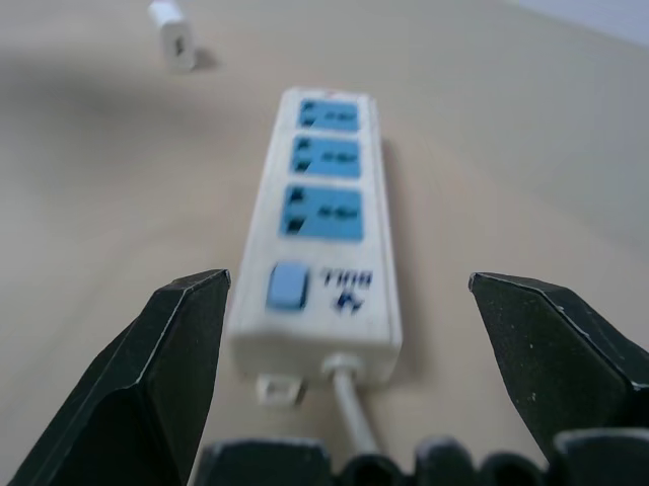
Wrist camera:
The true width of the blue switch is 13 mm.
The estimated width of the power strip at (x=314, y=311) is 59 mm.
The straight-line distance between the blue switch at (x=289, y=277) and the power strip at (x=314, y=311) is 16 mm.
